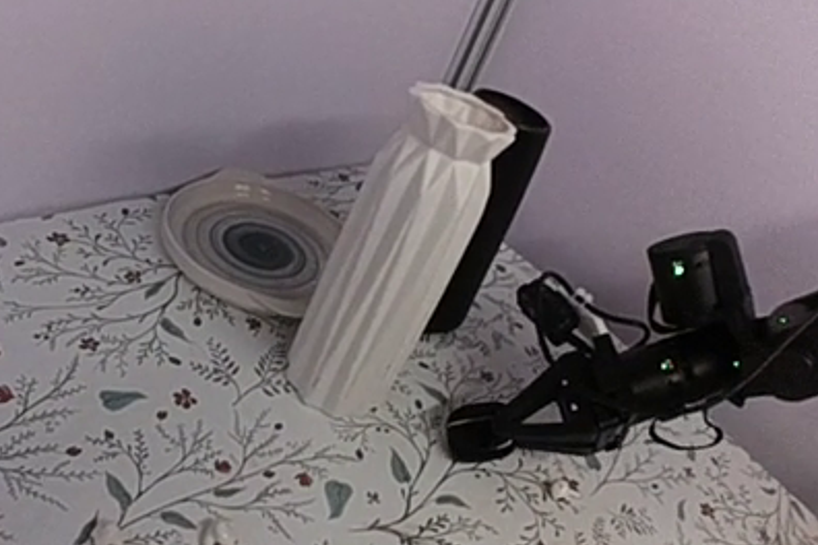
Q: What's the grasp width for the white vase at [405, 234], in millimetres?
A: About 74 millimetres.
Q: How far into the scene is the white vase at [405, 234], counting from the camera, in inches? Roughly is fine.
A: Somewhere near 17 inches.
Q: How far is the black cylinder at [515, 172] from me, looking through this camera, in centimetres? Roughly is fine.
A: 54 centimetres or so.
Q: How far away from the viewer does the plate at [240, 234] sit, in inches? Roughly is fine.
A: Around 25 inches.
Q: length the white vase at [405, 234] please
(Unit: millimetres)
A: It's 241 millimetres long.
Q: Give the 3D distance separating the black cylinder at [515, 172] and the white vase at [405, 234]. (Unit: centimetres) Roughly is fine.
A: ~17 centimetres
